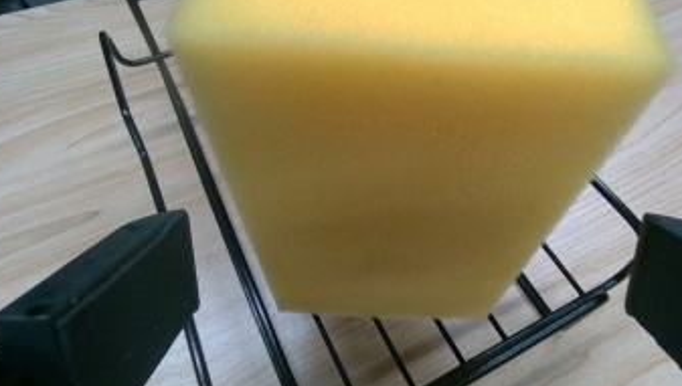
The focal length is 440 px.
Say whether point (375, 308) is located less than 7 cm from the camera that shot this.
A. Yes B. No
B. No
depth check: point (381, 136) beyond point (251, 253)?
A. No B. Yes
A. No
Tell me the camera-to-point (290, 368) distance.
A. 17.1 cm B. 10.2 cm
A. 17.1 cm
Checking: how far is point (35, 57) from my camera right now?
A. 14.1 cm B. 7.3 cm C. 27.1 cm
C. 27.1 cm
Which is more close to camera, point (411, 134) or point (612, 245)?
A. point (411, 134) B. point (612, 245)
A. point (411, 134)
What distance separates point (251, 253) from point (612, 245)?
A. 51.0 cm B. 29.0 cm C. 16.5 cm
C. 16.5 cm
